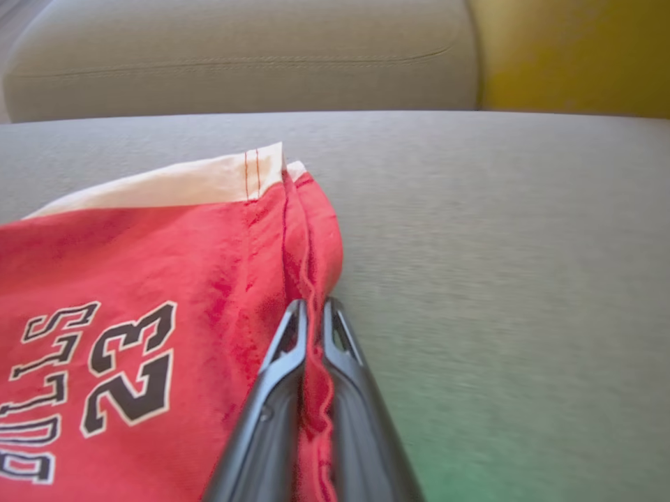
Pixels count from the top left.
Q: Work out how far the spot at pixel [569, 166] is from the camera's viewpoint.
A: 18.1 cm.
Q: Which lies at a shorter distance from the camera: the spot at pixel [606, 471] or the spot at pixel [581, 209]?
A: The spot at pixel [606, 471].
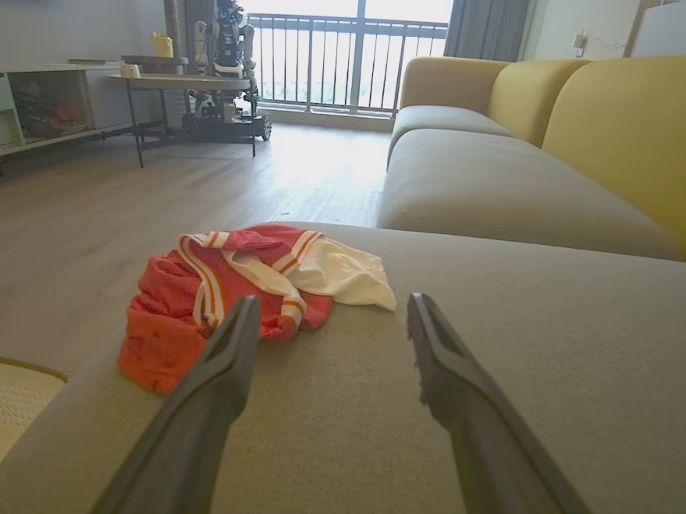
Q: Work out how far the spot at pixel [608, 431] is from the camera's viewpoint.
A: 25.5 cm.
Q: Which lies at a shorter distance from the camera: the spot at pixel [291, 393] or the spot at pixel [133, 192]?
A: The spot at pixel [291, 393].
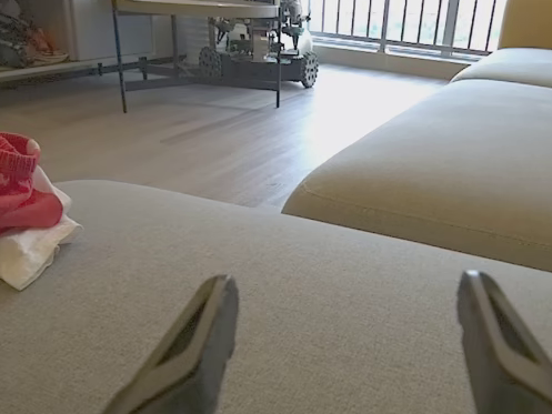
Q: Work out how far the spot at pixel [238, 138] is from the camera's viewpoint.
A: 224.2 cm.
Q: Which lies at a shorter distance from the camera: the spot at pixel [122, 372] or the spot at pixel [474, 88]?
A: The spot at pixel [122, 372].
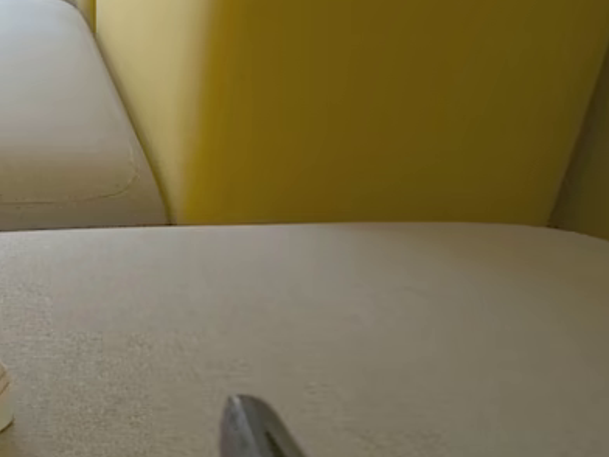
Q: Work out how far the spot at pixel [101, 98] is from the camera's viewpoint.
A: 91.8 cm.
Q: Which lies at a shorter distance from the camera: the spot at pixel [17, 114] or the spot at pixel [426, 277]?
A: The spot at pixel [426, 277].
